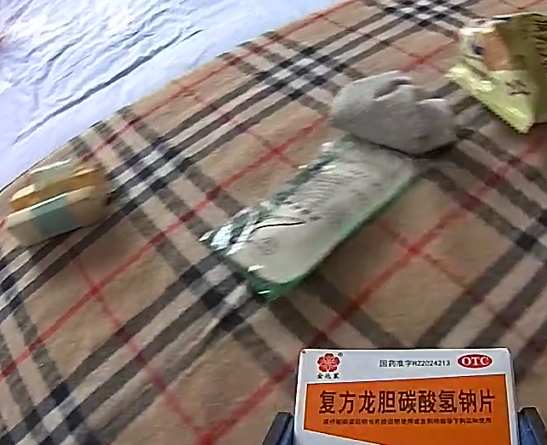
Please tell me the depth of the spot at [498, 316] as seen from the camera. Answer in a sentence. The z-distance from the camera to the spot at [498, 316] is 16.7 centimetres.
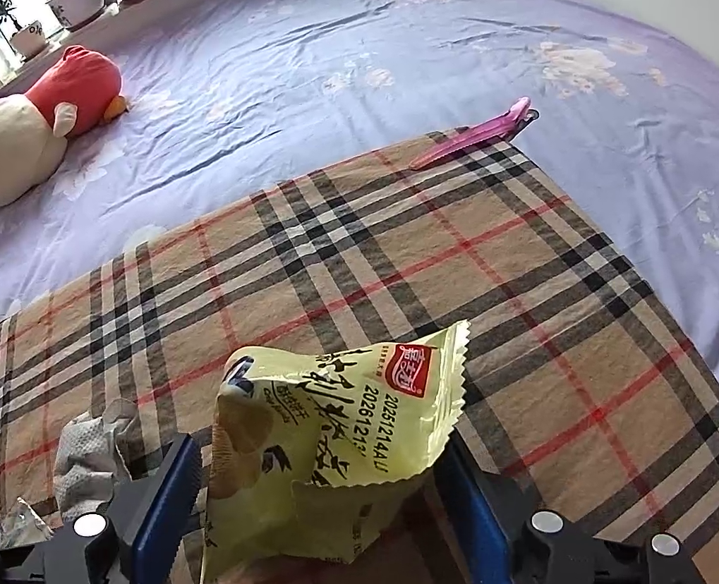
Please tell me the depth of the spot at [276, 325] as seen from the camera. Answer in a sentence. The z-distance from the camera to the spot at [276, 325] is 16.7 centimetres.
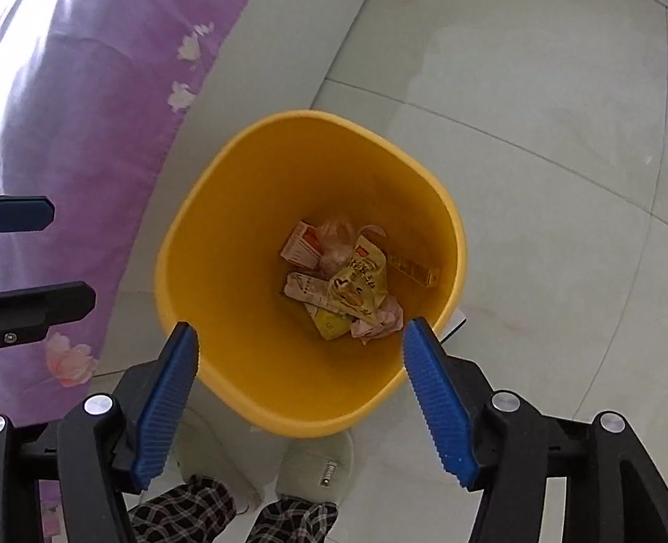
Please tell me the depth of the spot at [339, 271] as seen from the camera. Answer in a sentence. The z-distance from the camera to the spot at [339, 271] is 44.3 centimetres.
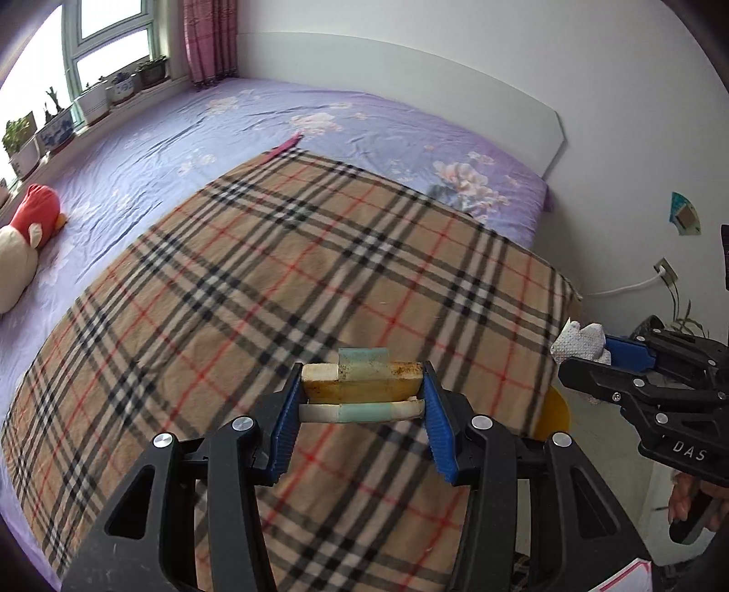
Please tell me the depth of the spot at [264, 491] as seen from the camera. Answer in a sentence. The z-distance from the camera to the spot at [264, 491] is 12.1 centimetres.
